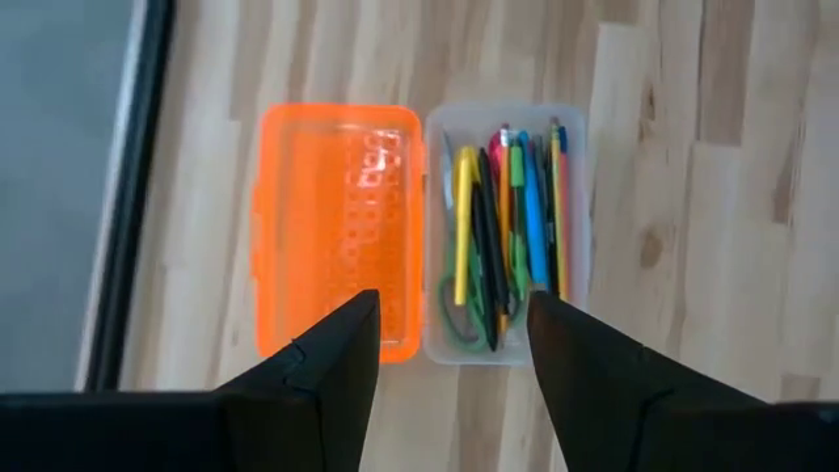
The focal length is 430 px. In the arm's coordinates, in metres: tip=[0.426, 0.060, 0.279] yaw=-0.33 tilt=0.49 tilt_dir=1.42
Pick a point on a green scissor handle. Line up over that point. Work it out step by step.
Green scissor handle: at (451, 294)
Going straight down, the gripper lands at: (465, 303)
Offset right in the picture ≈ -0.012 m
Offset up in the picture ≈ 0.007 m
Picture right, in the arm's axes = (cos(yaw), sin(yaw)) = (cos(-0.33), sin(-0.33)) = (0.946, -0.324)
Picture up, in the arm's axes = (-sin(yaw), cos(yaw)) = (0.324, 0.946)
Move = offset right * picture right + offset up * picture up = -0.012 * (0.946, -0.324) + 0.007 * (0.324, 0.946) = (-0.009, 0.011) m
New position = tip + move = (0.426, 0.060) + (-0.009, 0.011) = (0.417, 0.071) m
Distance to move = sqrt((-0.009)^2 + 0.011^2) = 0.014 m
Lined up already (within 0.02 m)? 0.014 < 0.02, so yes
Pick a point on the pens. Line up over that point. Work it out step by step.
Pens: at (531, 218)
Going straight down, the gripper lands at: (465, 303)
Offset right in the picture ≈ 0.056 m
Offset up in the picture ≈ 0.070 m
Picture right, in the arm's axes = (cos(yaw), sin(yaw)) = (cos(-0.33), sin(-0.33)) = (0.946, -0.324)
Picture up, in the arm's axes = (-sin(yaw), cos(yaw)) = (0.324, 0.946)
Move = offset right * picture right + offset up * picture up = 0.056 * (0.946, -0.324) + 0.070 * (0.324, 0.946) = (0.076, 0.048) m
New position = tip + move = (0.426, 0.060) + (0.076, 0.048) = (0.502, 0.108) m
Distance to move = sqrt(0.076^2 + 0.048^2) = 0.090 m
Lined up already (within 0.02 m)? 0.090 >= 0.02, so no
